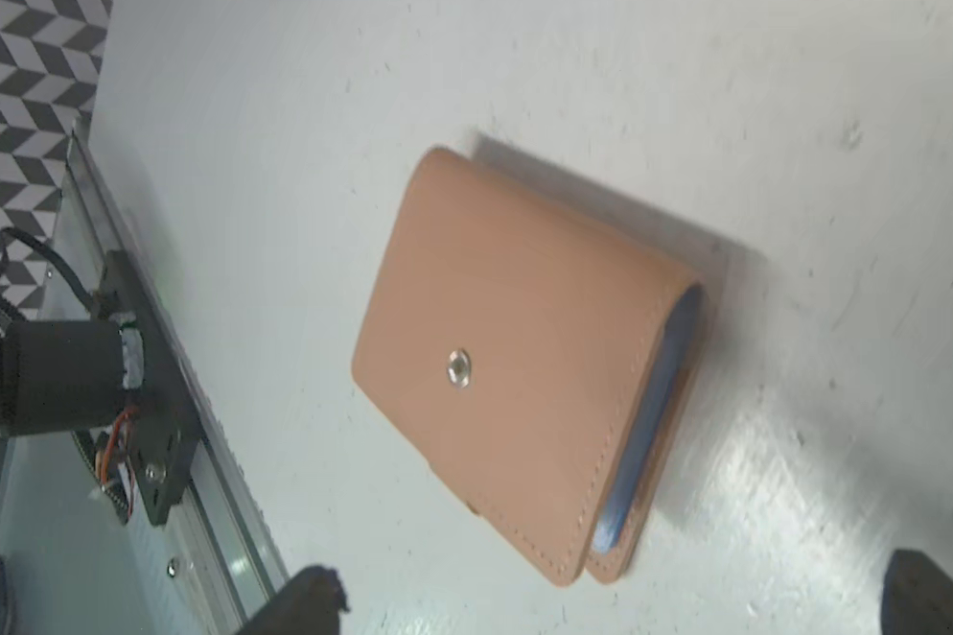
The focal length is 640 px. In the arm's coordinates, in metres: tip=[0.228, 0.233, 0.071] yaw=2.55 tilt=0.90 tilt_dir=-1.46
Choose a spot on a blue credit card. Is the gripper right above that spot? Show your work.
Blue credit card: pixel (679, 330)
Going straight down, the gripper lands at: (731, 513)
Offset right in the image ≈ -0.005 m
Offset up in the image ≈ 0.038 m
Image right, in the arm's axes = (cos(yaw), sin(yaw)) = (cos(2.55), sin(2.55)) = (-0.830, 0.558)
Image up, in the arm's axes = (-sin(yaw), cos(yaw)) = (-0.558, -0.830)
Move = offset right × image right + offset up × image up = -0.005 × (-0.830, 0.558) + 0.038 × (-0.558, -0.830) = (-0.017, -0.034) m
Goal = tip + move = (0.228, 0.233) + (-0.017, -0.034) = (0.211, 0.199) m
Length of the move = √((-0.017)² + (-0.034)²) = 0.038 m
Lined up (within 0.02 m)? 0.038 ≥ 0.02, so no
